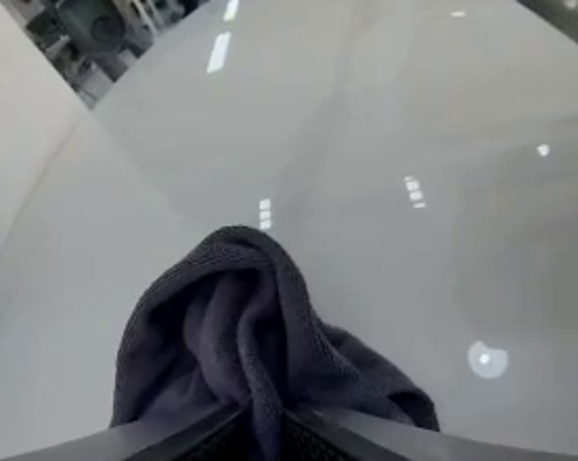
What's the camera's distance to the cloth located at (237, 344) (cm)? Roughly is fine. 9cm
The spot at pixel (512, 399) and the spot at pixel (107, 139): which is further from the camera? the spot at pixel (107, 139)
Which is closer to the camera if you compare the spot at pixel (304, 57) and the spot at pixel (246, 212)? the spot at pixel (246, 212)
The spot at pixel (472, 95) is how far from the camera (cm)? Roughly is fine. 18cm
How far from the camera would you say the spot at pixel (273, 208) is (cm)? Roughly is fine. 17cm
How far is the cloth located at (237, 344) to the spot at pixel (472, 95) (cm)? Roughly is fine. 20cm
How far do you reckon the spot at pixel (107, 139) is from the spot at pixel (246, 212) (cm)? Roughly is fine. 20cm
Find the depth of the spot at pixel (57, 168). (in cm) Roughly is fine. 28cm
